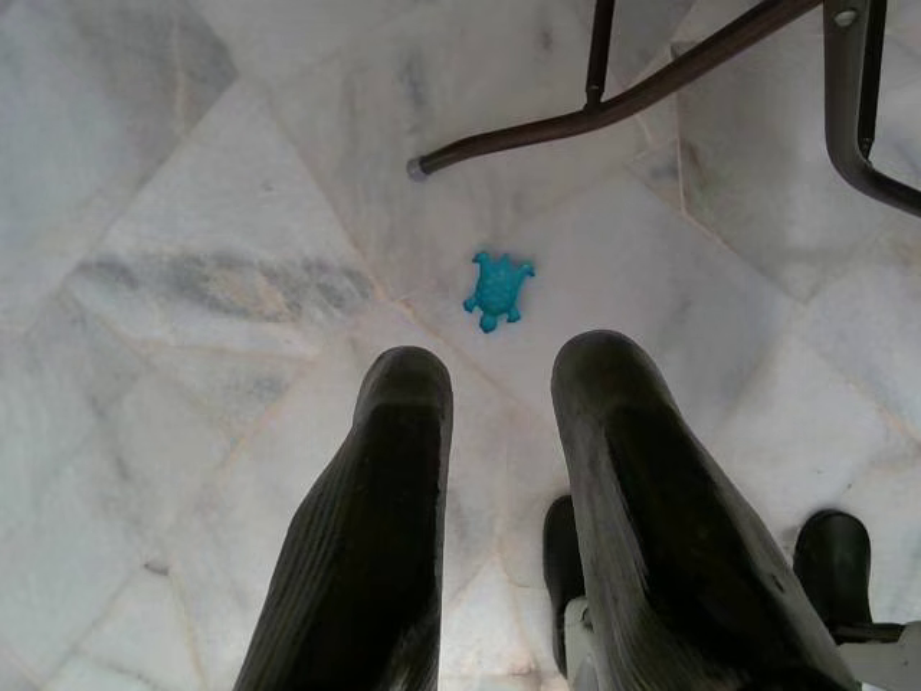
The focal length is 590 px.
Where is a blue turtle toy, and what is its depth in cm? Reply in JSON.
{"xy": [497, 288], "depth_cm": 63.1}
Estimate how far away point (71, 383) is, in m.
0.670
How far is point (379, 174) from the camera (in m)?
0.656
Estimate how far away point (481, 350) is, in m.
0.628
